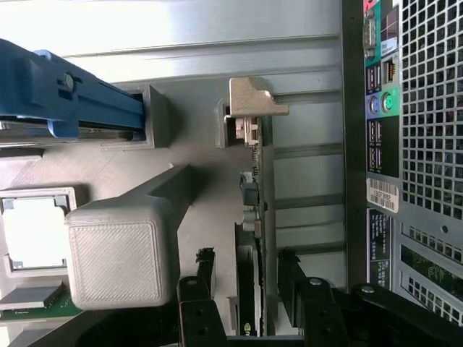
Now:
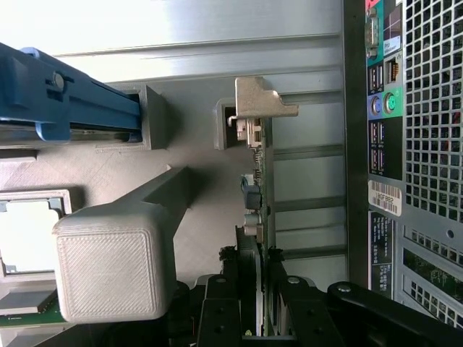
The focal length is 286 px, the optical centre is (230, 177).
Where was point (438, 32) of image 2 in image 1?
[432, 34]
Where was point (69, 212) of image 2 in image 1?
[74, 208]
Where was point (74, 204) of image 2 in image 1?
[78, 202]
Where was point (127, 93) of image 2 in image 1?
[131, 93]
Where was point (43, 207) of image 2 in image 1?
[49, 204]
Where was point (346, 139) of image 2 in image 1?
[344, 138]
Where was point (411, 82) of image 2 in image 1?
[408, 81]
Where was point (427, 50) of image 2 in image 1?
[423, 51]
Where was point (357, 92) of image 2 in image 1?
[355, 91]
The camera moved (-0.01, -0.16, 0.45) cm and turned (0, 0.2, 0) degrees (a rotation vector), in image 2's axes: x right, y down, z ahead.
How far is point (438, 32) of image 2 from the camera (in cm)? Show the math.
In image 1: (432, 34)
Lens distortion: small
Without the rotation = (432, 34) rotated by (0, -0.2, 0) degrees = (431, 34)
Shift in x = 431 - 438 = -7 px, too small to triangulate
Estimated depth ≈ 12.9 cm
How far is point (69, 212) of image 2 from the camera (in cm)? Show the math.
In image 1: (74, 208)
Lens distortion: small
Without the rotation = (74, 208) rotated by (0, -0.2, 0) degrees = (73, 208)
Shift in x = 73 - 69 = 4 px, too small to triangulate
Estimated depth ≈ 19.7 cm
